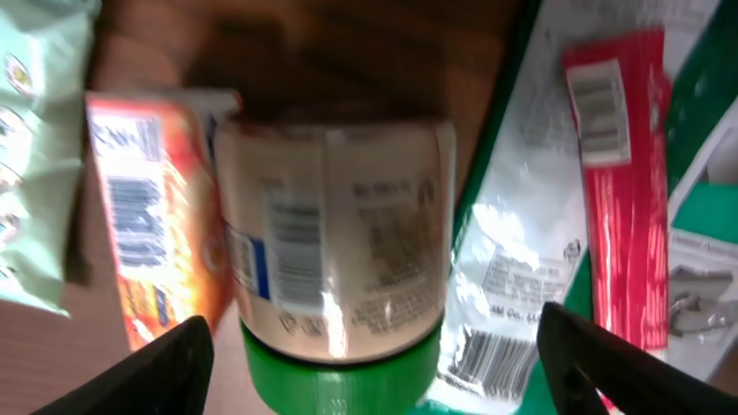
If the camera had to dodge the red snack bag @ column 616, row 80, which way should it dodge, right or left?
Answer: Left
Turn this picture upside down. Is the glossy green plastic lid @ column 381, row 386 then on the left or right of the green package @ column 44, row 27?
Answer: Left
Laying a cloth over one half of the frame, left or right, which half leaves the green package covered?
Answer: Left
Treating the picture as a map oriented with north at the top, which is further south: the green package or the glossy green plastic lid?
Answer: The glossy green plastic lid
